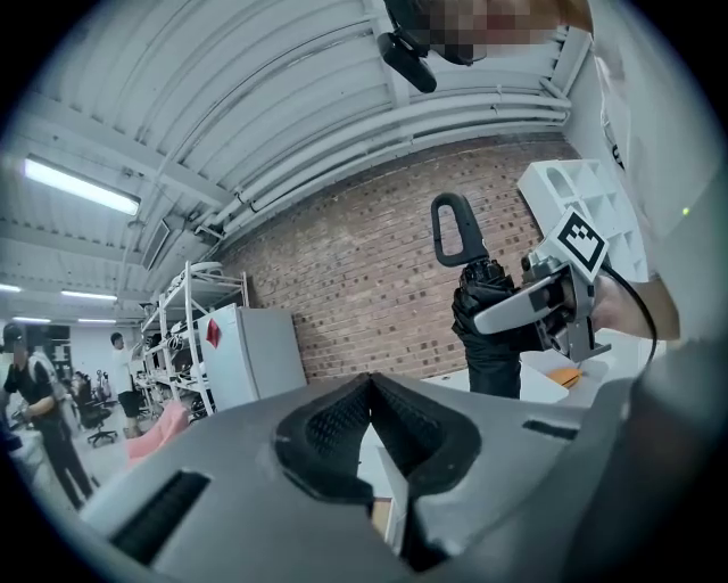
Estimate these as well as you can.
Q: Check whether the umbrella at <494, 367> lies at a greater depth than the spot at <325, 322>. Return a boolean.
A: False
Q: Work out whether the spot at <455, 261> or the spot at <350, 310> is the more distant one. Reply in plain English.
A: The more distant is the spot at <350, 310>.
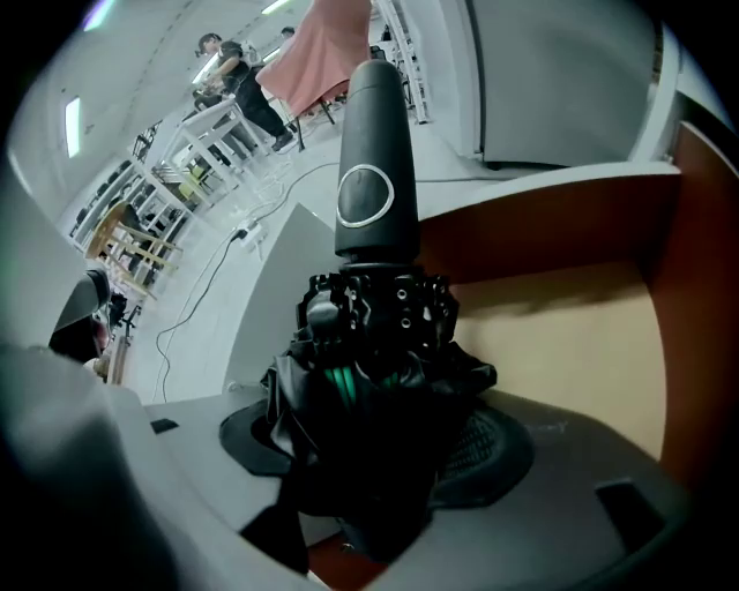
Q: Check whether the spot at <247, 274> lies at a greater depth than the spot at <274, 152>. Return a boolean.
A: False
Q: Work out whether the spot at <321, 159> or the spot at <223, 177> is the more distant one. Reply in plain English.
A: The more distant is the spot at <223, 177>.
